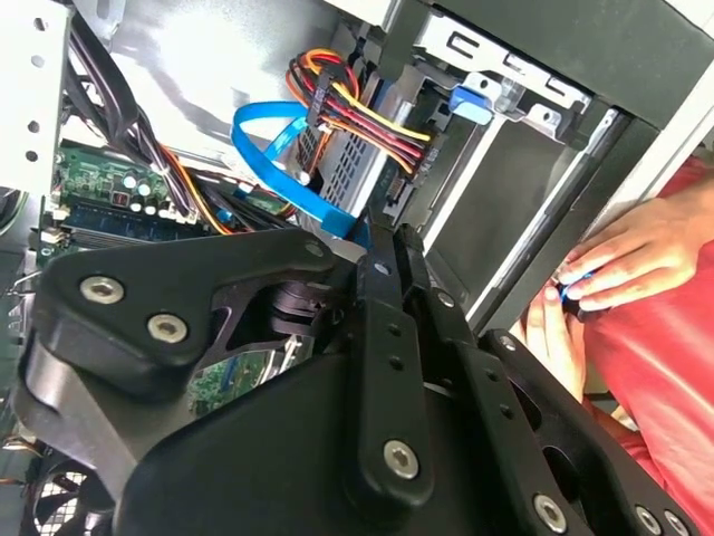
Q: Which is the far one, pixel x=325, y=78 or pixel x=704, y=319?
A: pixel x=704, y=319
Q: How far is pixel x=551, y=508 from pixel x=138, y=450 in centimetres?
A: 6.3 centimeters
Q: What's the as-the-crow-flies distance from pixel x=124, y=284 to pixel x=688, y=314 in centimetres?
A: 69.0 centimeters
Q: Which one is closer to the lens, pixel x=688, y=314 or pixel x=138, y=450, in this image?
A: pixel x=138, y=450
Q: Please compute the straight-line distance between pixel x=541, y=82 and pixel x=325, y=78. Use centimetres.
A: 8.2 centimeters
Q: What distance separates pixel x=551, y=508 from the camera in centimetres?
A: 6.8 centimeters
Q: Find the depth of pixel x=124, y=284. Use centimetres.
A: 7.5 centimeters
